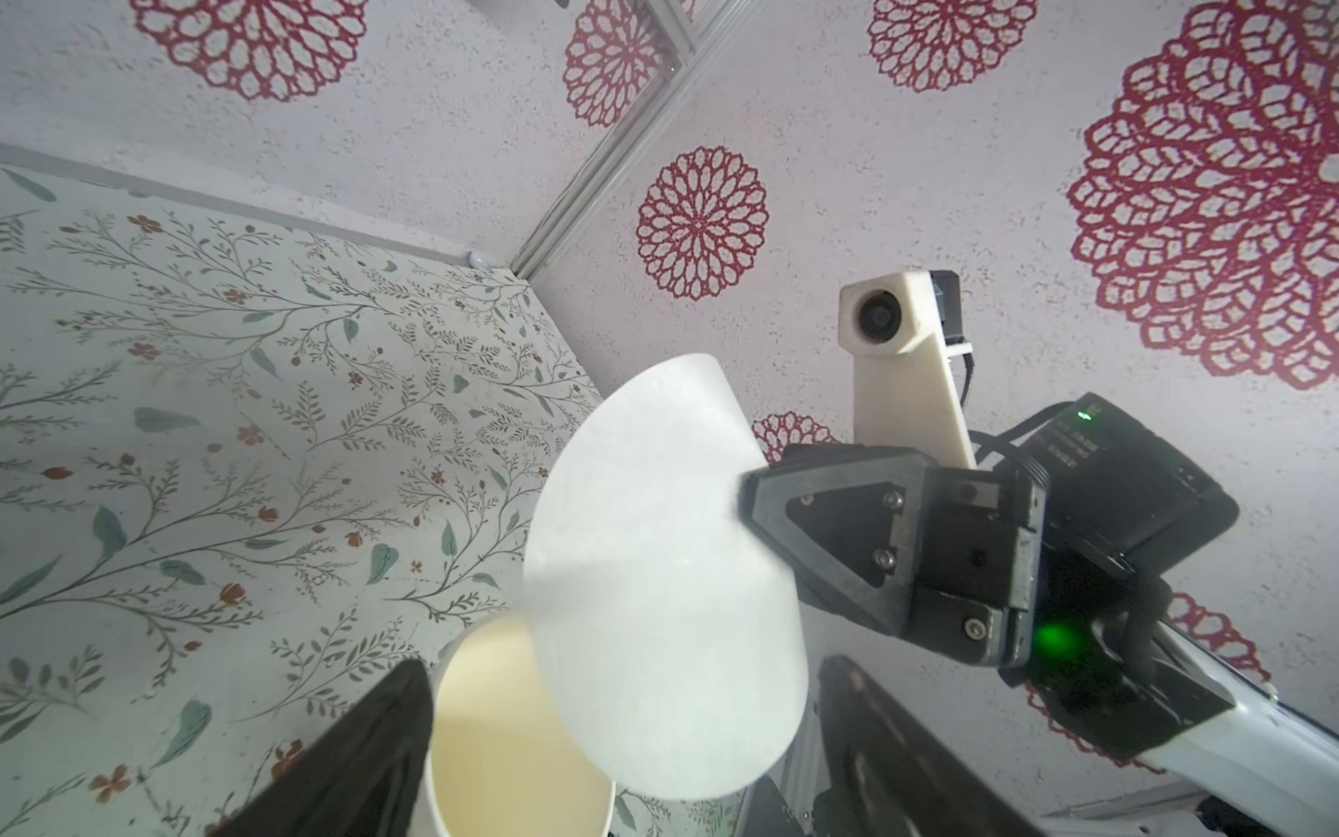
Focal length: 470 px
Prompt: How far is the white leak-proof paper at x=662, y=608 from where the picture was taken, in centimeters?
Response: 13.6

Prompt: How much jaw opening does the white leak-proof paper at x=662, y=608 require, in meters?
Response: 0.078

